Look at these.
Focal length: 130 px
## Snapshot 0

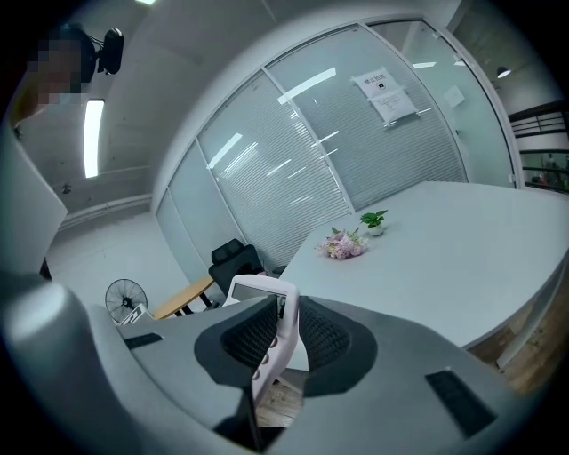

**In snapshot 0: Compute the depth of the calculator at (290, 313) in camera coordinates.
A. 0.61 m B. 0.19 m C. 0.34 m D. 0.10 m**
D

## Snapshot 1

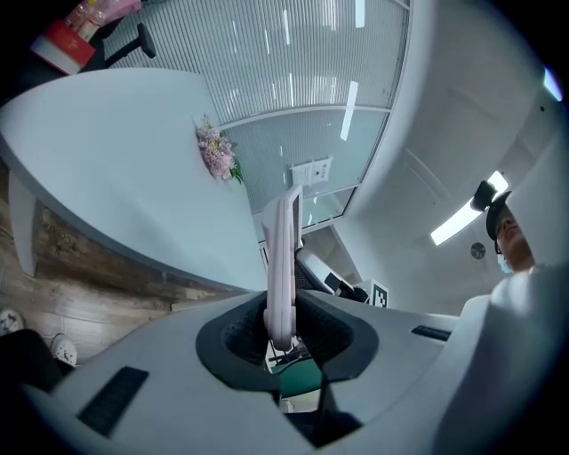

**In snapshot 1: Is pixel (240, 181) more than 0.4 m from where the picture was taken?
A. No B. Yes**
B

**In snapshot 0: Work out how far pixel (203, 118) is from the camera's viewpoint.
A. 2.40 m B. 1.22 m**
B

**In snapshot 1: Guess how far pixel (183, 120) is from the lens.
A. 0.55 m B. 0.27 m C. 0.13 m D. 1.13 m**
B

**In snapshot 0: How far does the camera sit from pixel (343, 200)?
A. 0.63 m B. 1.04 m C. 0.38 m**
B

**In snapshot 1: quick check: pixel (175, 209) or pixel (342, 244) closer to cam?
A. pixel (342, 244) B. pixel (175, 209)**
B

